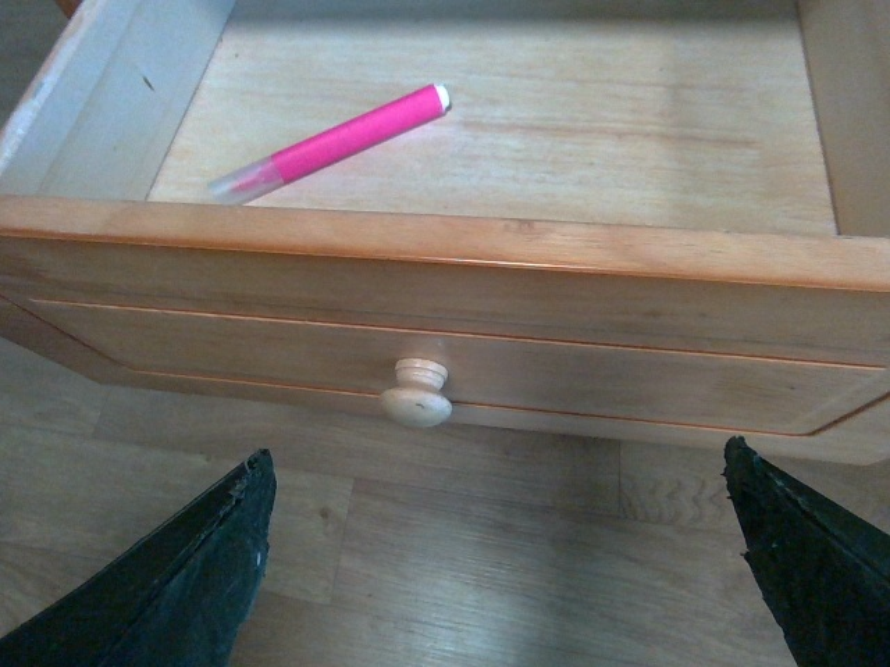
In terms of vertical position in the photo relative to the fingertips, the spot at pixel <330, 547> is further down.
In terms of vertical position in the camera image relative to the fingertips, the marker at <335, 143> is further up.
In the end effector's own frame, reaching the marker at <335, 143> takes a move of 6.5 centimeters left, 1.5 centimeters up and 21.8 centimeters forward.
